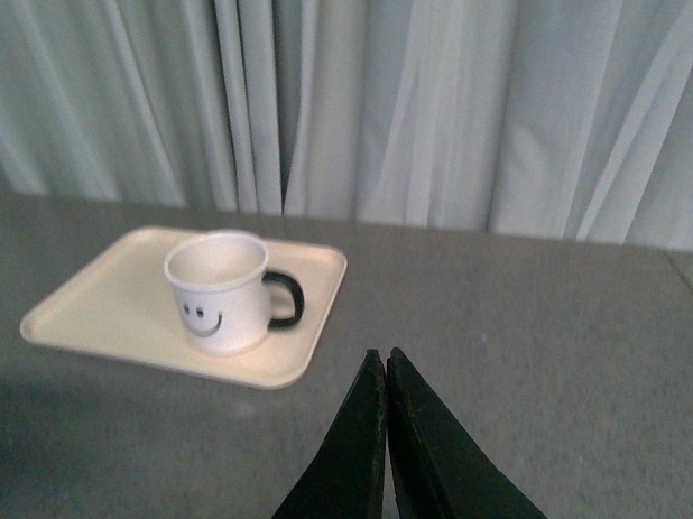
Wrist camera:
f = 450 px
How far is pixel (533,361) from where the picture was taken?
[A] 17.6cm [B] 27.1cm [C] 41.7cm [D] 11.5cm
[C]
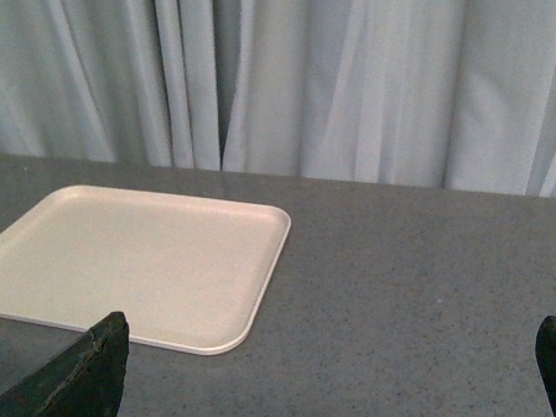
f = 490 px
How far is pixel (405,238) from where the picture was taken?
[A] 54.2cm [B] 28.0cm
[A]
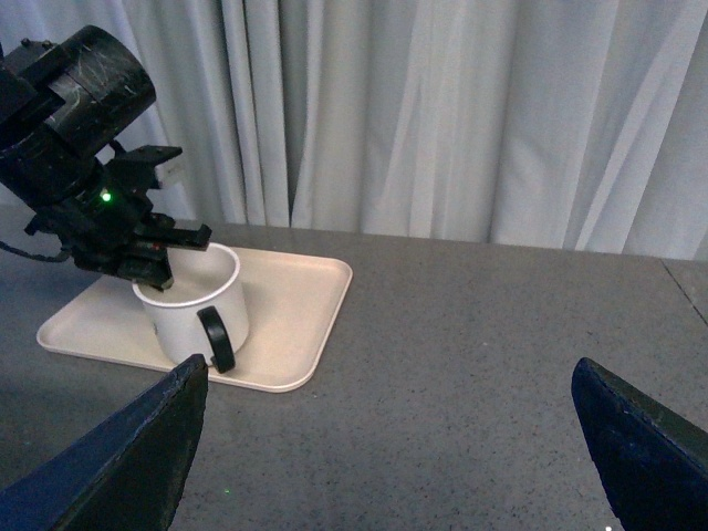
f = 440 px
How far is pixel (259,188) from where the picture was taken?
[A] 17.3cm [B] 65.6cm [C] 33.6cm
[B]
